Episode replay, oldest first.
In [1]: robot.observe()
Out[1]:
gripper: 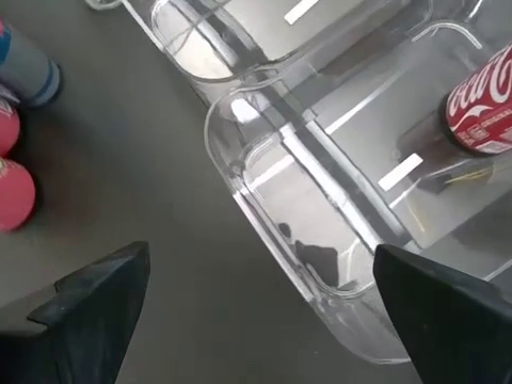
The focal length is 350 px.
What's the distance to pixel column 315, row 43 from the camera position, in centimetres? 22.2 cm
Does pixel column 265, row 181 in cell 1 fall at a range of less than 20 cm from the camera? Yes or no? No
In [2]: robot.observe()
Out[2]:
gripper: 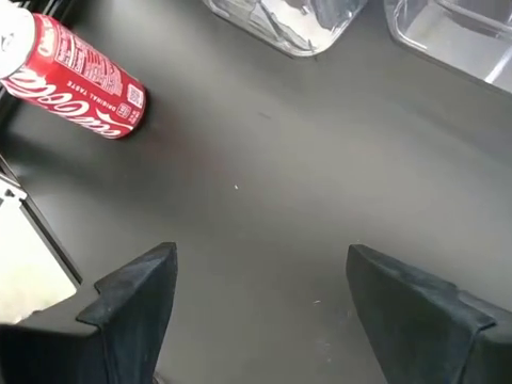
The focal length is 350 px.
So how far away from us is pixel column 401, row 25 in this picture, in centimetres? 26.9 cm
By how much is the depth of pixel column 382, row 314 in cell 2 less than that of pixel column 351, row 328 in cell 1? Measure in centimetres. 18.7 cm
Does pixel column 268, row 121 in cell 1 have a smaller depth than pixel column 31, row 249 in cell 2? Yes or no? Yes
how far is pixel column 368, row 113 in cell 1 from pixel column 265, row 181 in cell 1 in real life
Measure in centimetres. 10.5 cm
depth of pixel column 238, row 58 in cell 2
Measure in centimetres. 31.6 cm
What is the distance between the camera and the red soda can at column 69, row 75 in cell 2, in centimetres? 25.1 cm
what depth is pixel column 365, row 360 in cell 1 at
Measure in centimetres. 27.2 cm
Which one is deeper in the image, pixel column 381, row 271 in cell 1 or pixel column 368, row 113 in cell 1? Pixel column 368, row 113 in cell 1
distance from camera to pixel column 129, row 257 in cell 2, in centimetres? 31.9 cm
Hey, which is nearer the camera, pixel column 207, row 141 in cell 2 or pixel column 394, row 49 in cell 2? Pixel column 394, row 49 in cell 2
